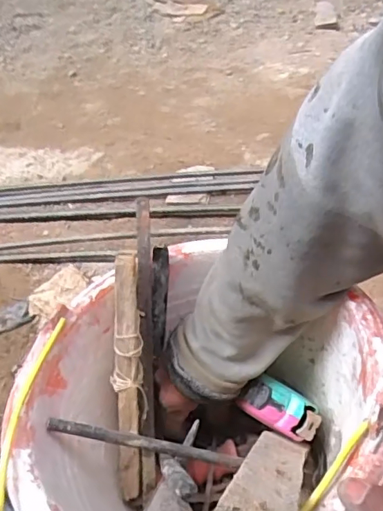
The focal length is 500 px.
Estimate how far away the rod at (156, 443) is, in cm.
40.9
